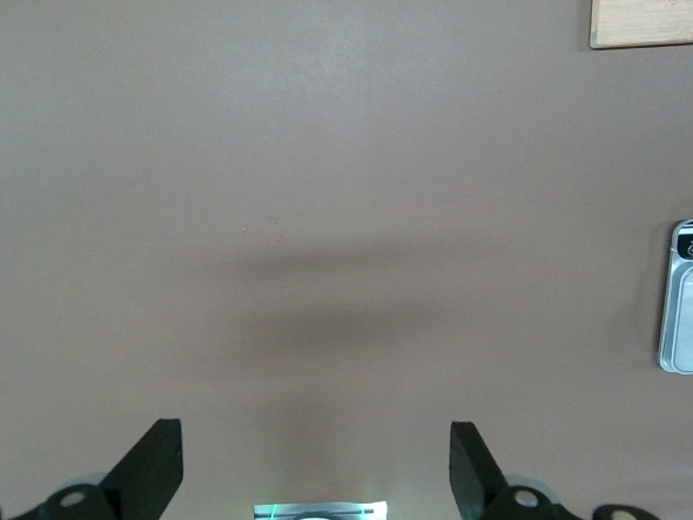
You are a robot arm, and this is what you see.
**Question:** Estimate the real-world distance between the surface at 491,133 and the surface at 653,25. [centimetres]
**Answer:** 20.4 cm

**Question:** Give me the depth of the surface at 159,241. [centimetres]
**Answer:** 56.2 cm

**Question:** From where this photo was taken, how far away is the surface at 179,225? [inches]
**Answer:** 21.9 in

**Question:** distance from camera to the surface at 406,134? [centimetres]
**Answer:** 53.1 cm

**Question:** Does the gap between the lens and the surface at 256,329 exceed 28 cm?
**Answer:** yes

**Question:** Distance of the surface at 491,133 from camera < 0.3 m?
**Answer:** no

